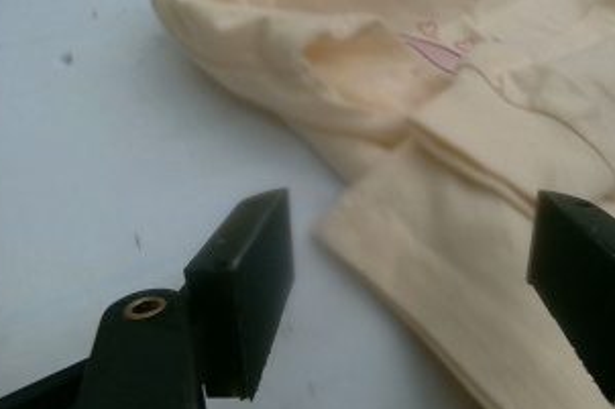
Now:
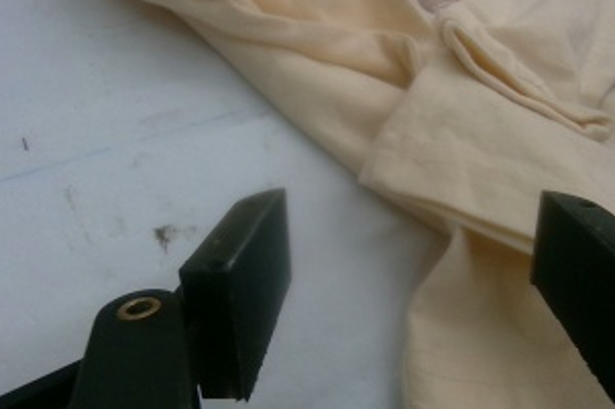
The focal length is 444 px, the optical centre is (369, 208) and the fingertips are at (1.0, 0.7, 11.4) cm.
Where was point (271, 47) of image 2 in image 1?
[355, 137]
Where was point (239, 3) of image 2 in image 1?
[327, 94]
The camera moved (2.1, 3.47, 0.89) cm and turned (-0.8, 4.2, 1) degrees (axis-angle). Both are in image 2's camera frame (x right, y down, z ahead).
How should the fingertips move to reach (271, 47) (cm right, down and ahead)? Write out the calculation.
Match in image 1: (355, 137)
Lens distortion: small
With the camera's turn undone = (355, 137) rotated by (0.8, -4.2, -1) degrees = (321, 131)
Disparity in y = 131 − 47 = 84 px
Pixels from centre = 131 − 208 = -77 px
Depth = (focal length × move down − pixels from centre × move ahead) ÷ disparity = (444 × 3.47 − (-77) × 0.89) ÷ 84 = (1540.68 − (-68.53)) ÷ 84 = 1609.21 ÷ 84 = 19.2 cm
Right of the camera = (x − centre x) × depth ÷ focal length = (271 − 369) × 19.2 ÷ 444 = -4.2 cm
Down from the camera = (y − centre y) × depth ÷ focal length = (47 − 208) × 19.2 ÷ 444 = -7.0 cm
From the fingertips = (right, down, depth) − fingertips = (-4.2, -7.0, 19.2) − (1.0, 0.7, 11.4) = (-5.2, -7.7, 7.8) cm
Between the fingers? no
